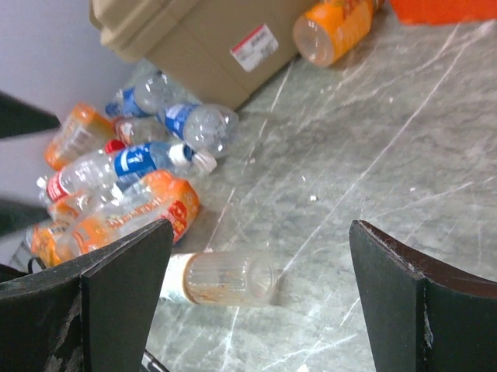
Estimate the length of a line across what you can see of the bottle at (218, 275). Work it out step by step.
True size ≈ 4.7 cm
Endpoints: (218, 253), (218, 304)
Size in pixels = 304 - 253 = 51 px
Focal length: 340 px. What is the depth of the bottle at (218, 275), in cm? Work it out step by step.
Depth = focal length × true size / size in pixels = 340 × 4.7 / 51 = 31.3 cm
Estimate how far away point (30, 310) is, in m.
0.063
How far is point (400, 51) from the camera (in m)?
0.375
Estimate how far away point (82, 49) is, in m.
0.743
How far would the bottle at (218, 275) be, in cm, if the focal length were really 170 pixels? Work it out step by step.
Depth = focal length × true size / size in pixels = 170 × 4.7 / 51 = 15.7 cm
